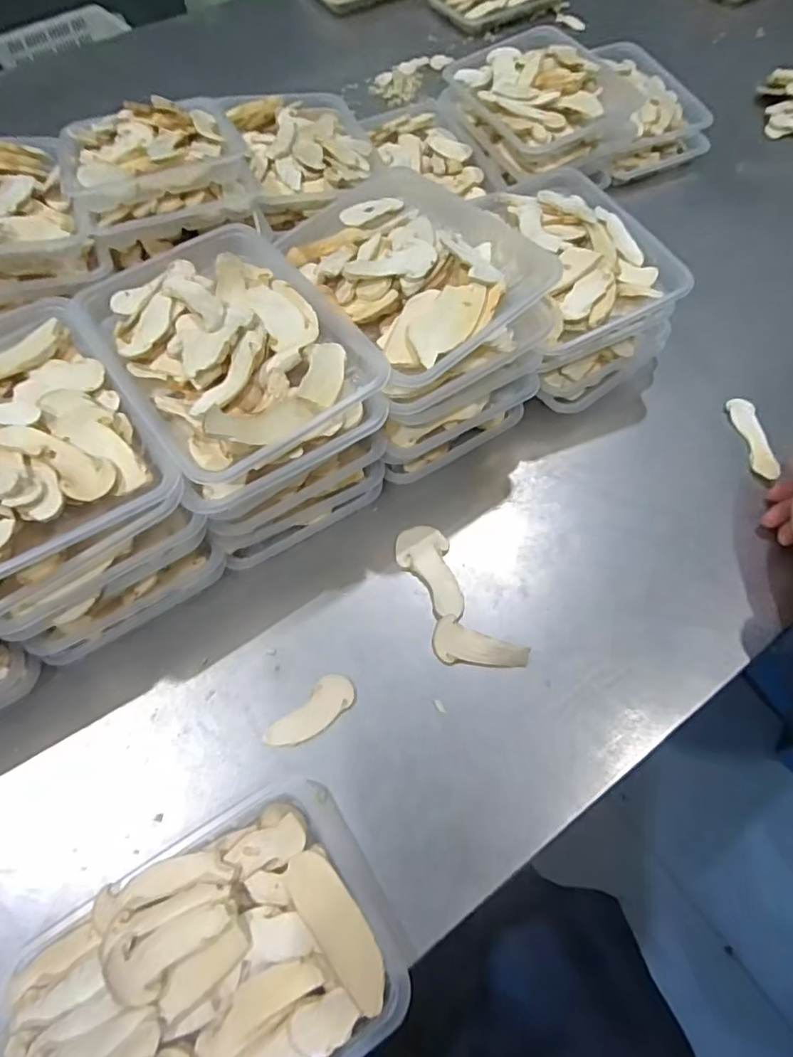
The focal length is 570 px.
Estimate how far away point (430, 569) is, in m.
0.414
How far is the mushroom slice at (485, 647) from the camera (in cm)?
38.7
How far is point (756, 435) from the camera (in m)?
0.469
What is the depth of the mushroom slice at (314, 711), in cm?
37.2
